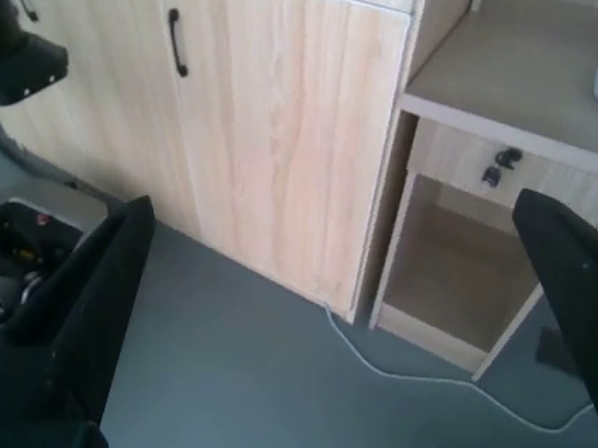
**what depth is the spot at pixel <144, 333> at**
104.0 centimetres.

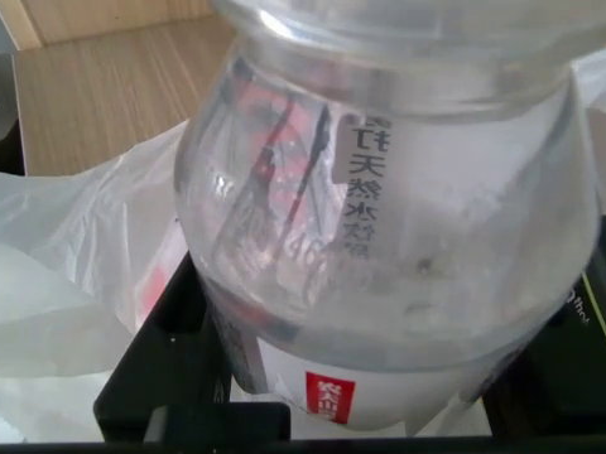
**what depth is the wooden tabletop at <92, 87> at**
29.0 centimetres.

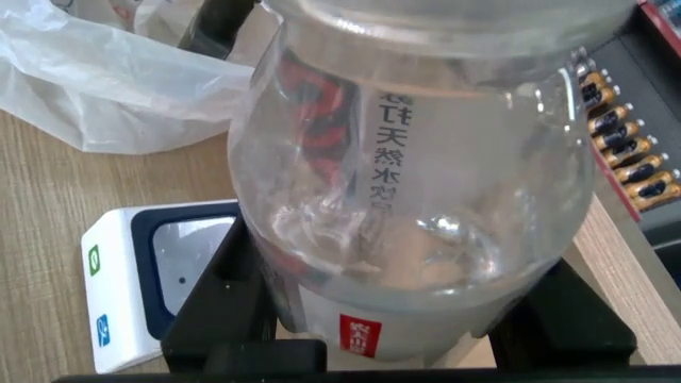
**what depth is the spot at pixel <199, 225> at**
23.8 centimetres.

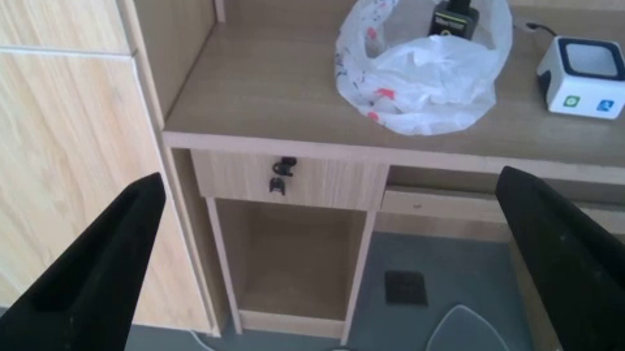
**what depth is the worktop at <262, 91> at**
60.5 centimetres.

